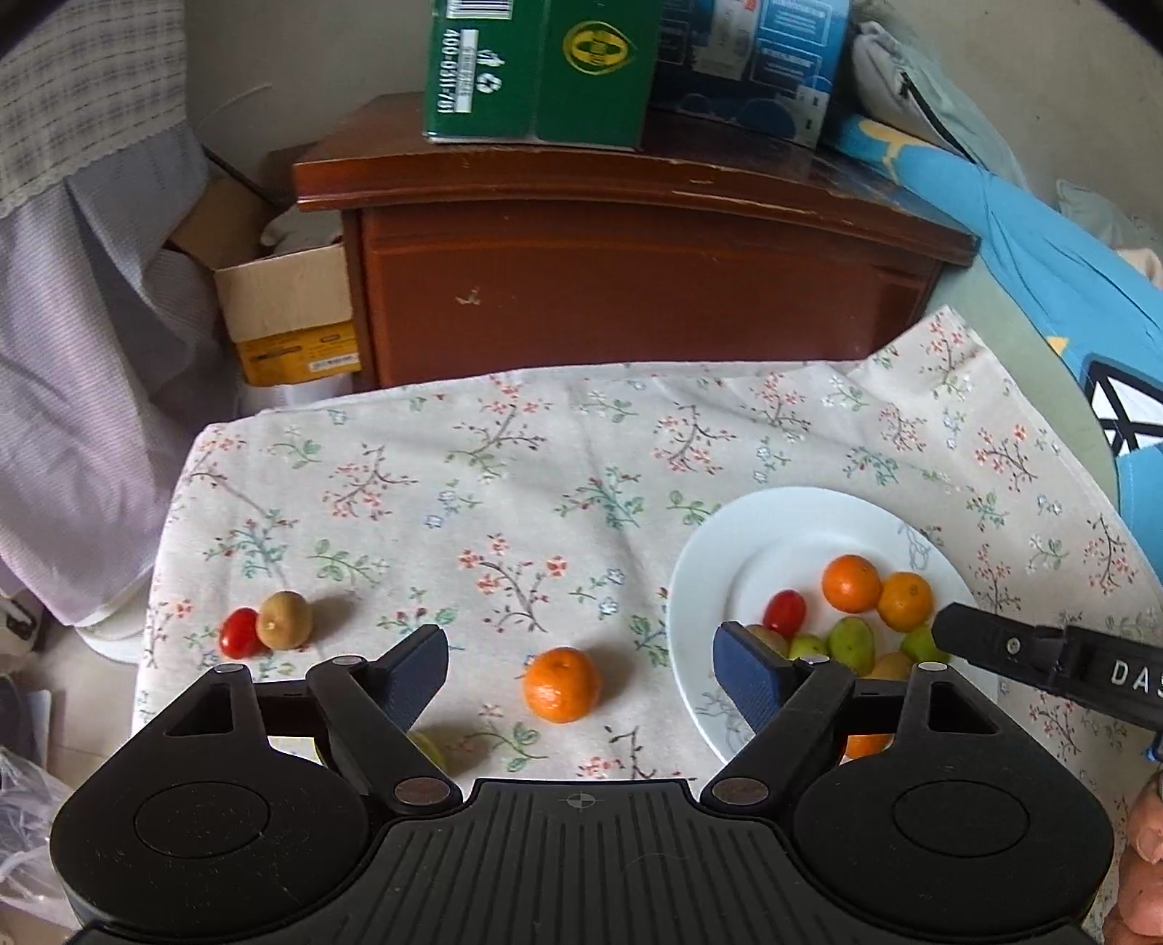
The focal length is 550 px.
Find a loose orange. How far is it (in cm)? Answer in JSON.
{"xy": [561, 685], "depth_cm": 21.1}
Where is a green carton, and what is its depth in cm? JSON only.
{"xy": [538, 70], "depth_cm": 20.5}
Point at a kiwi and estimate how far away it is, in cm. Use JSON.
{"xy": [284, 618], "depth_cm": 21.5}
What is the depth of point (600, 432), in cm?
34.0
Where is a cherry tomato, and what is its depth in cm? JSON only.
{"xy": [240, 631], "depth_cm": 21.4}
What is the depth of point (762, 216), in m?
0.286
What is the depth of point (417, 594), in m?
0.258
